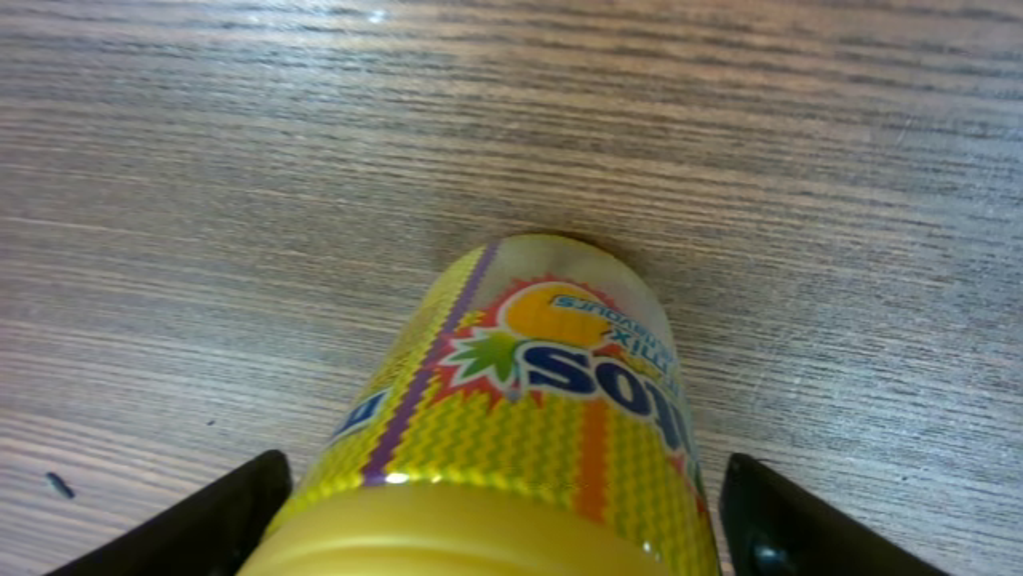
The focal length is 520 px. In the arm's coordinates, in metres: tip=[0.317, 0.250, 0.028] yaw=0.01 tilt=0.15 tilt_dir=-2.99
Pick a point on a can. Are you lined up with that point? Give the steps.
Can: at (509, 463)
Spot straight below the gripper: (530, 359)
Gap right in the picture: about 0.005 m, after correcting for the viewing angle (in raw pixels, the point is left of the landing spot)
Gap up in the picture: about 0.032 m, after correcting for the viewing angle (in raw pixels, the point is below the landing spot)
Picture right, in the arm's axes = (cos(yaw), sin(yaw)) = (cos(0.01), sin(0.01)) = (1.000, 0.010)
Picture up, in the arm's axes = (-sin(yaw), cos(yaw)) = (-0.010, 1.000)
Move = gap right * picture right + gap up * picture up = 0.005 * (1.000, 0.010) + 0.032 * (-0.010, 1.000) = (0.005, 0.032) m
New position = tip + move = (0.317, 0.250) + (0.005, 0.032) = (0.322, 0.282) m
Length of the move = sqrt(0.005^2 + 0.032^2) = 0.032 m
Lined up (within 0.02 m)? 0.032 >= 0.02, so no
